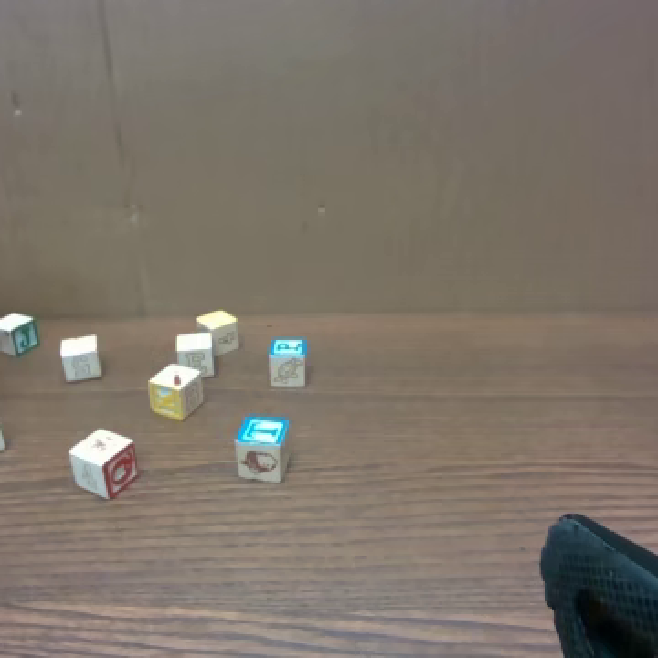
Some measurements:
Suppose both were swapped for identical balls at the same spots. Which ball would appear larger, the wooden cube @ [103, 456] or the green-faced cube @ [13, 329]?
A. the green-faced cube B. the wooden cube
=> B. the wooden cube
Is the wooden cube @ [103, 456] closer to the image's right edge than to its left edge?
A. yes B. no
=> B. no
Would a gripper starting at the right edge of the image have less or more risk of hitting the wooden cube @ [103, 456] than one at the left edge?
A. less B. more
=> A. less
